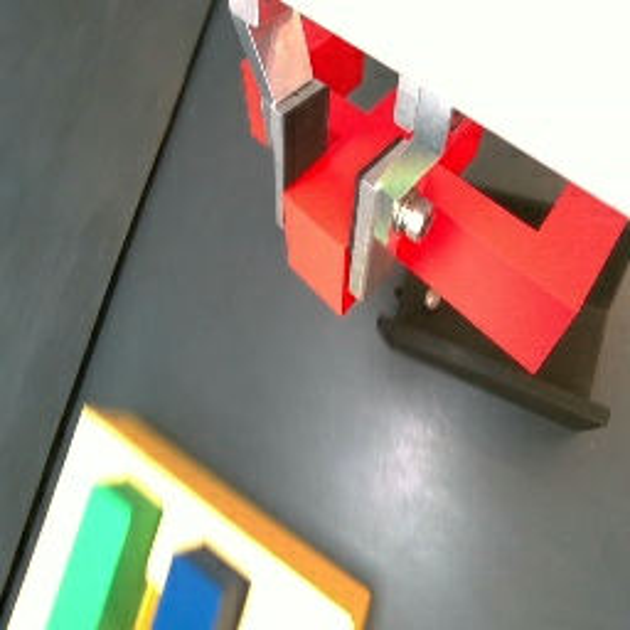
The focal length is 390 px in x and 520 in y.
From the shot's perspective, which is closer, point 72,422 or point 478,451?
point 478,451

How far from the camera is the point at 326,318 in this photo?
299mm

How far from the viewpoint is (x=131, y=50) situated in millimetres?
376

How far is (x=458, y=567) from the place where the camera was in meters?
0.235

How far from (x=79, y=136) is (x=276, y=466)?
11.61 inches

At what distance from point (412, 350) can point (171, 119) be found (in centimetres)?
31.5

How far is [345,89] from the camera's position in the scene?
0.228 m

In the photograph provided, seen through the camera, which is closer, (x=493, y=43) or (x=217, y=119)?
(x=493, y=43)

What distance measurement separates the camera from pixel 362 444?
0.888 ft

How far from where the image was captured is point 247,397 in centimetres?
31.0

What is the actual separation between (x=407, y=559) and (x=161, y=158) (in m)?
0.358

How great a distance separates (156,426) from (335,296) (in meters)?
0.245

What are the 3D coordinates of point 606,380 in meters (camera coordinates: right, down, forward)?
(0.178, 0.028, 0.227)

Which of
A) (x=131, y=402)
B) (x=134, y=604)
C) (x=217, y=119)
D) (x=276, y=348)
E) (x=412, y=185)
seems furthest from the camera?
(x=217, y=119)

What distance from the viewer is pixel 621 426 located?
22.1 cm

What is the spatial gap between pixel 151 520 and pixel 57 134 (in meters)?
0.281

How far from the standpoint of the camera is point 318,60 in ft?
0.652

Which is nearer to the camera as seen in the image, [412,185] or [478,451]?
[412,185]

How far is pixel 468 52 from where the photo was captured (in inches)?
2.68

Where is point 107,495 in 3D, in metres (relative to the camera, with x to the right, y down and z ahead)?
(-0.126, 0.084, 0.239)

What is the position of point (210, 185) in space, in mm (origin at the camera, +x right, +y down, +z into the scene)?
(-93, -94, 367)

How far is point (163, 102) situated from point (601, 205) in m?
0.383

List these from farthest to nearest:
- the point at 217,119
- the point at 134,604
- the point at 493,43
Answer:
1. the point at 217,119
2. the point at 134,604
3. the point at 493,43
